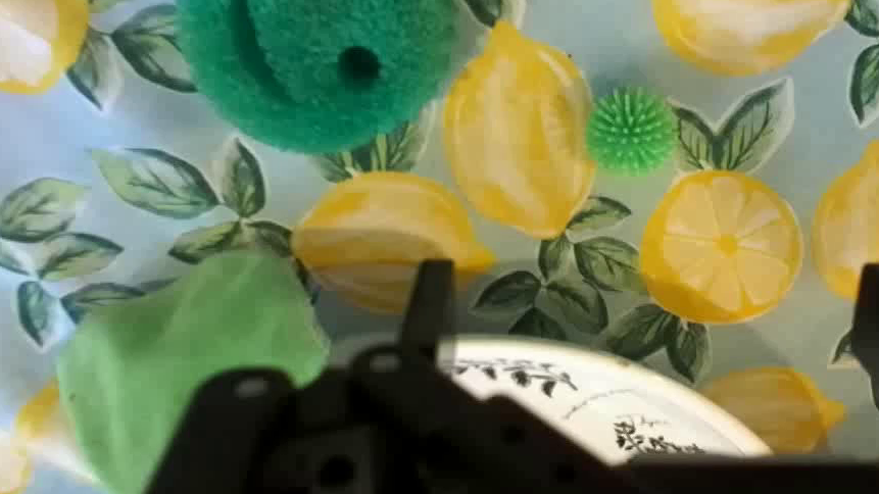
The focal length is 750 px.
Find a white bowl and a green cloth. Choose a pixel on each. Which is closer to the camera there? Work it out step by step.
White bowl: at (623, 411), depth ~ 35.0 cm
Green cloth: at (228, 319), depth ~ 27.9 cm
Depths: 27.9 < 35.0
Closer to the camera: green cloth
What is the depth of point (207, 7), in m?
0.263
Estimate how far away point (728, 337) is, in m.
0.365
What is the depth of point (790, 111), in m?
0.326
